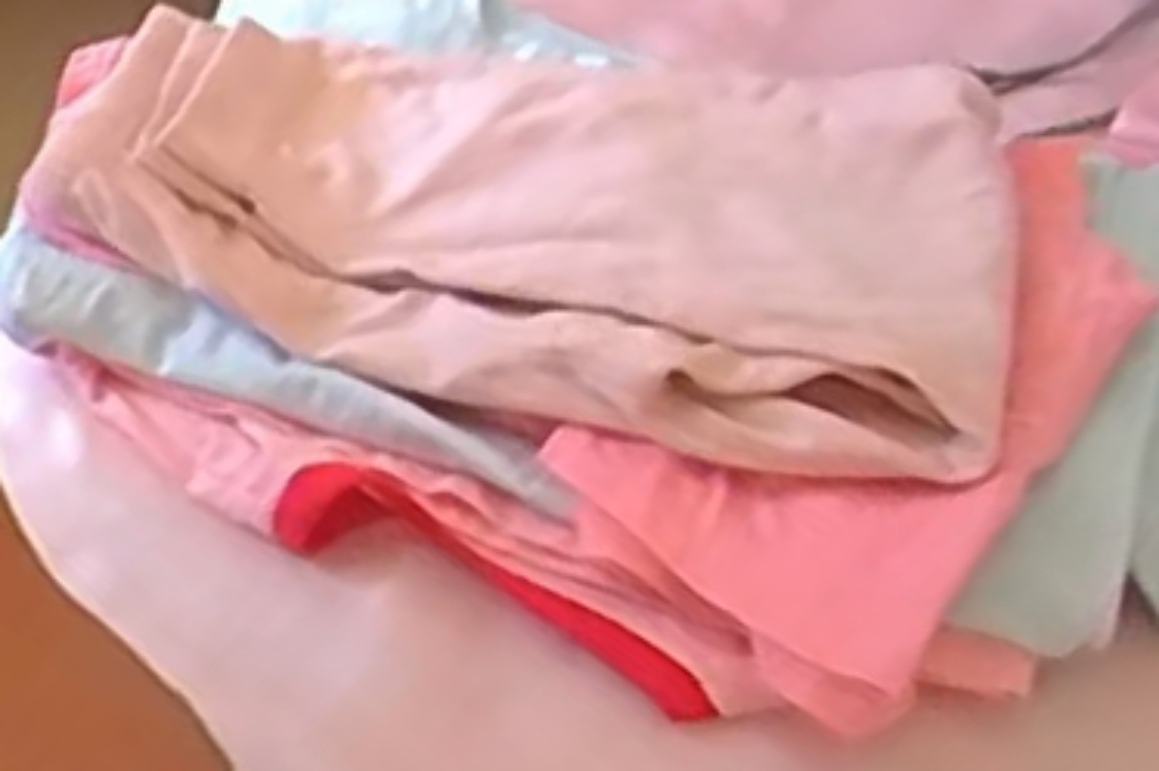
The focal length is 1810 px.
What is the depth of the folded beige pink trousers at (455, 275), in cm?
63.7
